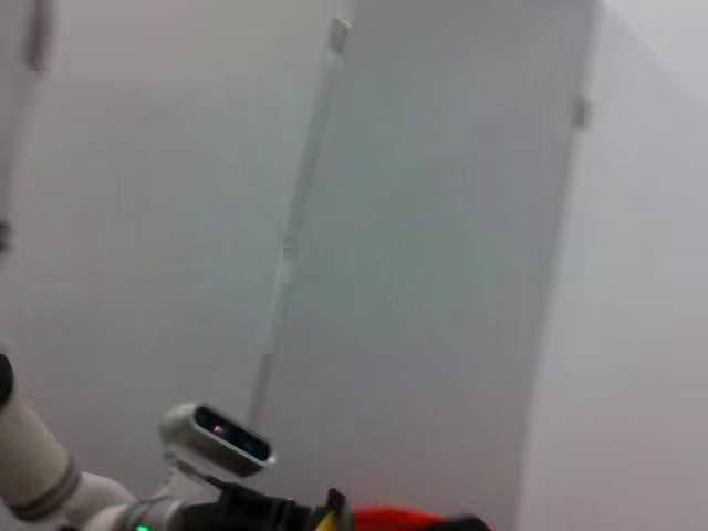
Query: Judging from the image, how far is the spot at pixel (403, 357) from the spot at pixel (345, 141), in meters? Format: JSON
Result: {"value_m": 0.295}
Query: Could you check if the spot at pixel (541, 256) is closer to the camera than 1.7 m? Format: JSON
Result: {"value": true}
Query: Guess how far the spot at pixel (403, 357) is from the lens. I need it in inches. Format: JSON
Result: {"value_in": 34.3}
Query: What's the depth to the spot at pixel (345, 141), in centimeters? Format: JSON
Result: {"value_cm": 88.3}
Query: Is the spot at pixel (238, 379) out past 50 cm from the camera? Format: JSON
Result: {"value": true}
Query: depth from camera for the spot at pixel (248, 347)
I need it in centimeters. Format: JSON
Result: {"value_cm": 80.8}
